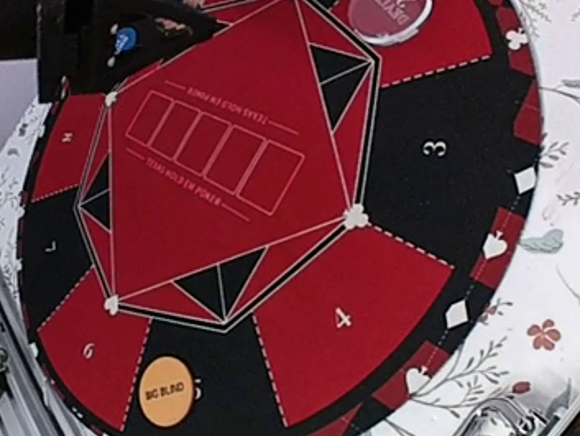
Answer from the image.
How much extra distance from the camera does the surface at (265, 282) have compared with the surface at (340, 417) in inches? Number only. 2.1
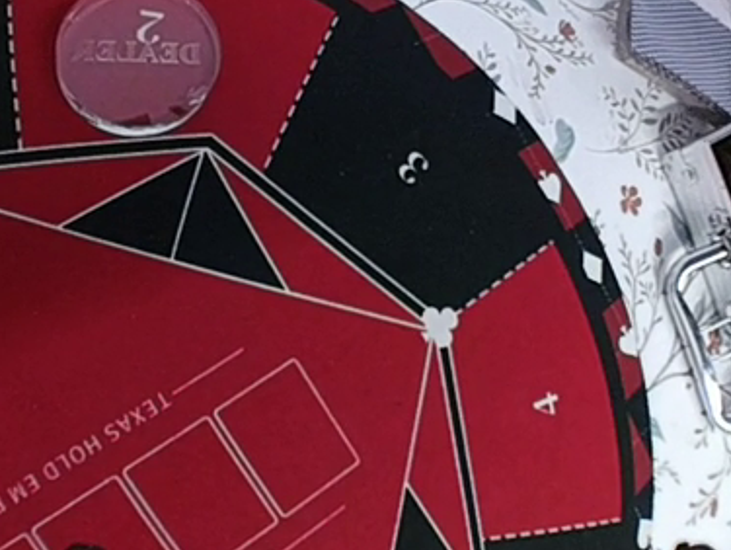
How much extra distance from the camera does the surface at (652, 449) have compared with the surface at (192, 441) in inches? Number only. 3.2
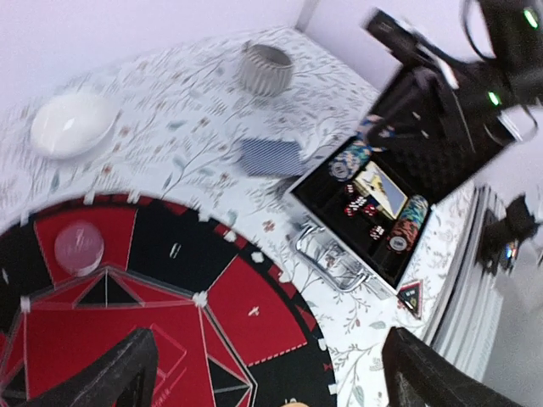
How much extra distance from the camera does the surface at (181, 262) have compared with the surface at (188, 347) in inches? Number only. 1.9
